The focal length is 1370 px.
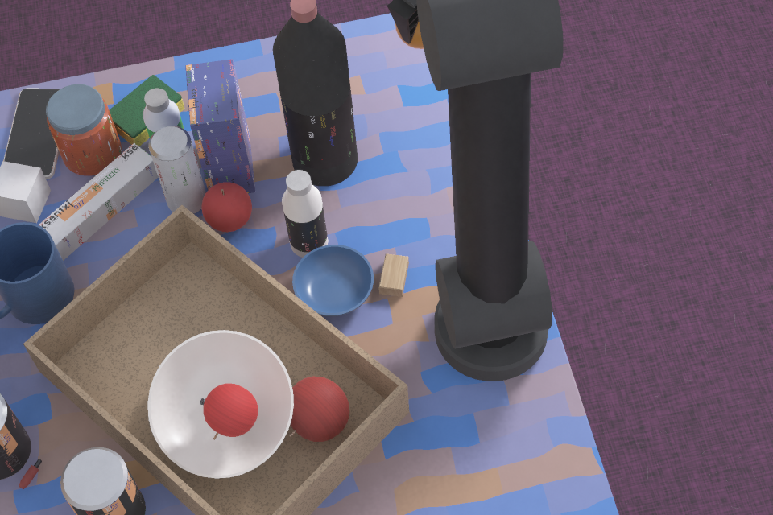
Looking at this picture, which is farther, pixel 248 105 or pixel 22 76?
pixel 22 76

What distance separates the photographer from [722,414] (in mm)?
2412

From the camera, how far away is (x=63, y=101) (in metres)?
1.768

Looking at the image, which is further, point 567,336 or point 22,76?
point 22,76

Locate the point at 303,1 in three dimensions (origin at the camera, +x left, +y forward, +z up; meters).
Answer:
(0.095, 1.570, 0.294)

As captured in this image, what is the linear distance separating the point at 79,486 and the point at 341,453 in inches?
11.37

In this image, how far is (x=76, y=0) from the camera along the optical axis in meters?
2.974

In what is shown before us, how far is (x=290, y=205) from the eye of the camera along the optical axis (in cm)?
166.7

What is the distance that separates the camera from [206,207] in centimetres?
174.4

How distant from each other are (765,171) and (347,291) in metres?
1.249

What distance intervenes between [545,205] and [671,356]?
1.281ft

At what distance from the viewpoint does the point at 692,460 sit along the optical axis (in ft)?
7.775

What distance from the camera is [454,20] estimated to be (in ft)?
4.028

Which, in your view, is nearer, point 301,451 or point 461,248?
point 461,248

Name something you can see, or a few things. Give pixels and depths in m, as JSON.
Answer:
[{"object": "bowl", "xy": [333, 280], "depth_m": 1.733}, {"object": "can", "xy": [177, 168], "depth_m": 1.702}]

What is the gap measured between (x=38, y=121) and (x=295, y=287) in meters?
0.462

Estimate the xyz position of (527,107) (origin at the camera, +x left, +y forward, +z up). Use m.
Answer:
(-0.139, 1.344, 0.148)

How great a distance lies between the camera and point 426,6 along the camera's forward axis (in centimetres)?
125.2
